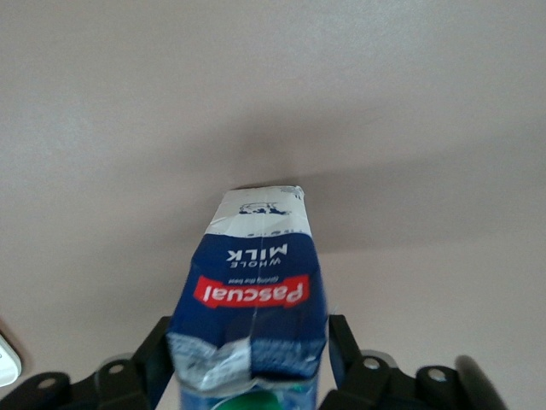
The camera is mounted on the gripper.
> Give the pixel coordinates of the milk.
(252,273)
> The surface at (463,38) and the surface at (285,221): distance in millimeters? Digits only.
197
